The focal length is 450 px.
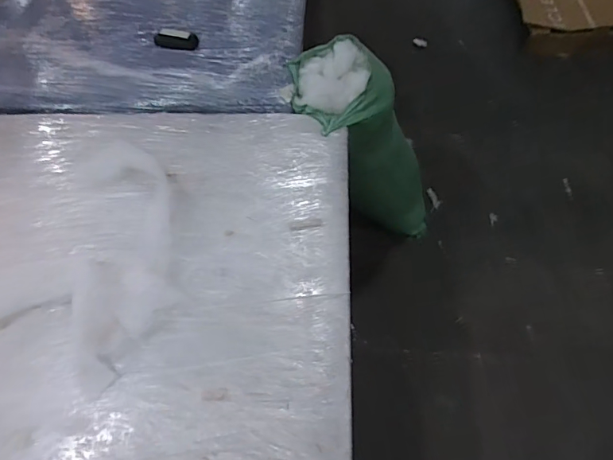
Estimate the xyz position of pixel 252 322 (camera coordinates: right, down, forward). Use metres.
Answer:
(-0.095, 0.163, 0.784)

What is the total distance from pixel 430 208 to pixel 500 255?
0.275 metres

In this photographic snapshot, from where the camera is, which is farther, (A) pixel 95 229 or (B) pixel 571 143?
(B) pixel 571 143

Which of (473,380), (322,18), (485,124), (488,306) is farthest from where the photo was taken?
(322,18)

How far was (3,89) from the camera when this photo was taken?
108.1 centimetres

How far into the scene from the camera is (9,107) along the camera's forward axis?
41.99 inches

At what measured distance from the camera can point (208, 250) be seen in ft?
2.772

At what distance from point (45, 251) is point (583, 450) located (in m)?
1.451

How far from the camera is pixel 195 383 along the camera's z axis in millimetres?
730

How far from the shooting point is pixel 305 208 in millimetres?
883

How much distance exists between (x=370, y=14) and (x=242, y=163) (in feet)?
4.386

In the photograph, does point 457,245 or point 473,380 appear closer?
point 473,380

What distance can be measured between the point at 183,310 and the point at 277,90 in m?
0.544

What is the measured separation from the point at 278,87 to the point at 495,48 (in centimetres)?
142.0

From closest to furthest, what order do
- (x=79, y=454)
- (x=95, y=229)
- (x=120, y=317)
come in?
1. (x=79, y=454)
2. (x=120, y=317)
3. (x=95, y=229)

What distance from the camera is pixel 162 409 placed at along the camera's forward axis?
711mm

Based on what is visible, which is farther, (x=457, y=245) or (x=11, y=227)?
(x=457, y=245)

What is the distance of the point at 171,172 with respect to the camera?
916mm

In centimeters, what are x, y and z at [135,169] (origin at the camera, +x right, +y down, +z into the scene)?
(-34.8, -12.4, 90.6)

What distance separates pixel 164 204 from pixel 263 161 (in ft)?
0.722

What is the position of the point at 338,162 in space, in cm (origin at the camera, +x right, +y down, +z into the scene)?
(6.6, -14.1, 93.5)

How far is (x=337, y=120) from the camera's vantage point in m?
0.979

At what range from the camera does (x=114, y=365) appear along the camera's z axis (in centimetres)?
74.8
